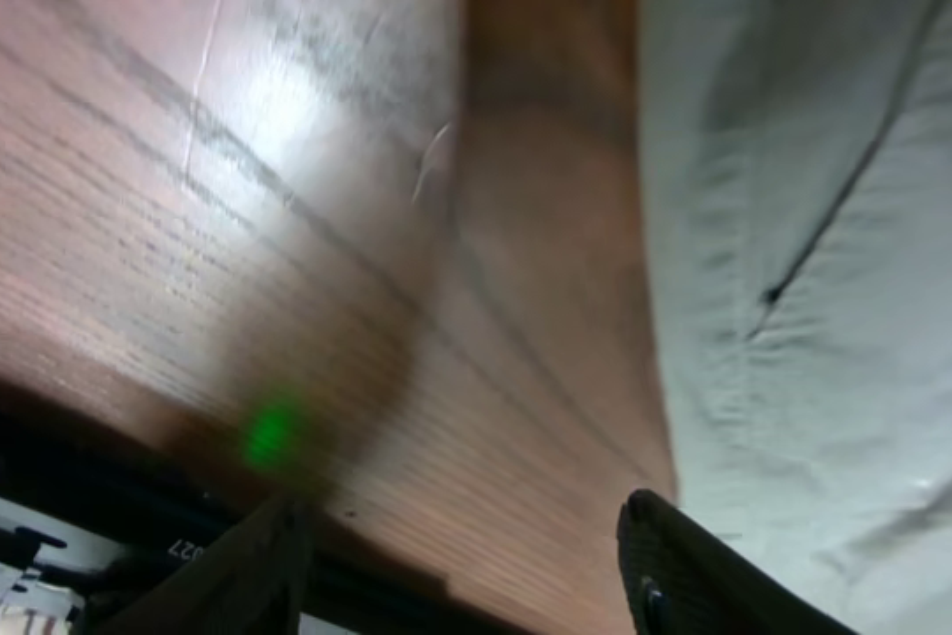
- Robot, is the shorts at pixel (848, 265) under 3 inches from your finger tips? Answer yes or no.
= no
